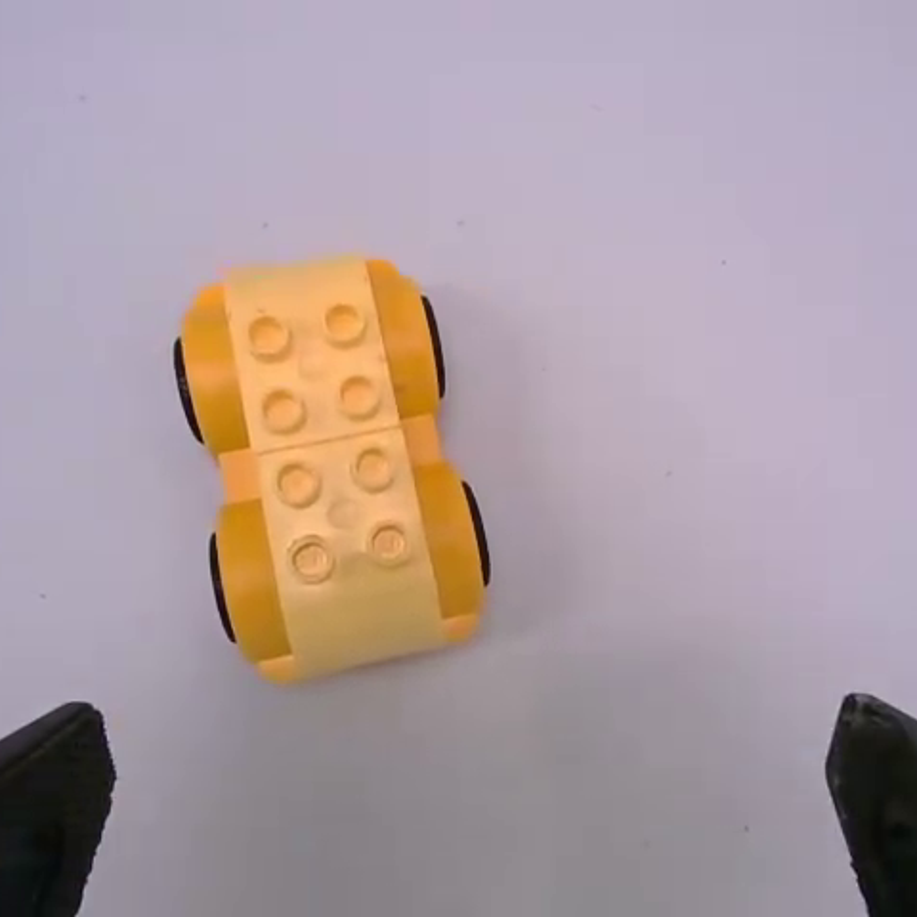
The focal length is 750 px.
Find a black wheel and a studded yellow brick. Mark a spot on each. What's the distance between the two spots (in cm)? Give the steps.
Black wheel: pixel (474, 514), depth ≈ 17.1 cm
Studded yellow brick: pixel (348, 545), depth ≈ 15.2 cm
Gap across the image ≈ 2.6 cm
Depth gap = 17.1 - 15.2 = 1.9 cm
Straight-line distance = sqrt(gap across the image^2 + depth gap^2) = sqrt(2.6^2 + 1.9^2) = 3.2 cm
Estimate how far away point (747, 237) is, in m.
0.221
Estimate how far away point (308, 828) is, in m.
0.179
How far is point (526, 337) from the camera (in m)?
0.207
